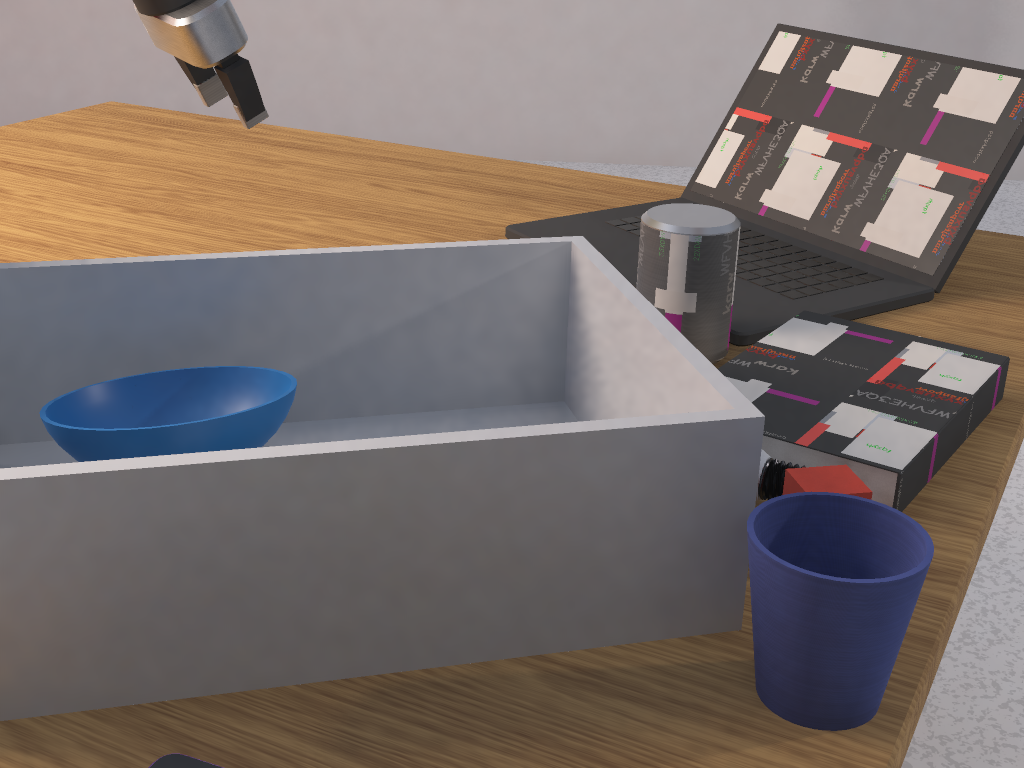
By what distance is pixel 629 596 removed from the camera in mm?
652

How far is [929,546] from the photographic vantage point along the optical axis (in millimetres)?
588

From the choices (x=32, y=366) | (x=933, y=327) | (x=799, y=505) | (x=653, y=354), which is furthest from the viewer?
(x=933, y=327)

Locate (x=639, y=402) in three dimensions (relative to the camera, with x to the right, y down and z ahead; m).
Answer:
(0.075, 0.011, 0.773)

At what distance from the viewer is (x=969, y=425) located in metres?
0.895

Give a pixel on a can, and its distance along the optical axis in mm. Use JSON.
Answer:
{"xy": [691, 271], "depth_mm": 967}

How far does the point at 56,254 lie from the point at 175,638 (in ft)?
2.329

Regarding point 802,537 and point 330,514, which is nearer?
point 330,514

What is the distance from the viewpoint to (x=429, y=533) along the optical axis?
24.02 inches

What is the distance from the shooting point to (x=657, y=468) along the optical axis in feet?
2.056

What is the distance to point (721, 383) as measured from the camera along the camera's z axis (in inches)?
26.22

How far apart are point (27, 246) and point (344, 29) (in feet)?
9.975

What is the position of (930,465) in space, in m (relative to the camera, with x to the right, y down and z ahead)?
(0.263, 0.051, 0.830)

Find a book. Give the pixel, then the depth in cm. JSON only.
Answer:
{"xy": [867, 399], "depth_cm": 87.4}

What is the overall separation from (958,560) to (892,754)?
0.190 m

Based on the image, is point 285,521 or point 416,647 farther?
point 416,647

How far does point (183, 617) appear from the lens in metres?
0.596

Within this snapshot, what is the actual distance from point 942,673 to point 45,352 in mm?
1289

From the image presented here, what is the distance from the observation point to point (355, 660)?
0.627 meters
